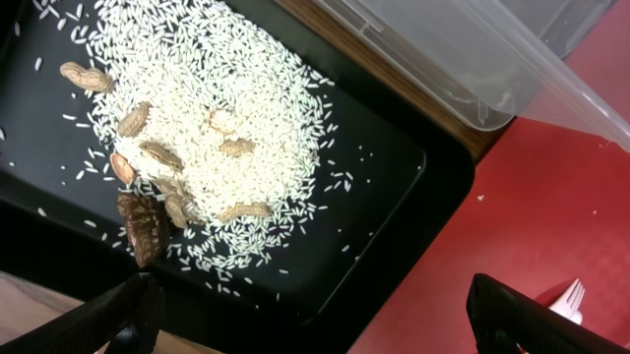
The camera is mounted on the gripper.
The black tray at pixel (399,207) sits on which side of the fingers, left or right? Pretty sure it's right.
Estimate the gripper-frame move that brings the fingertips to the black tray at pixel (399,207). Move the gripper 0.060 m right, 0.048 m down and 0.125 m forward.
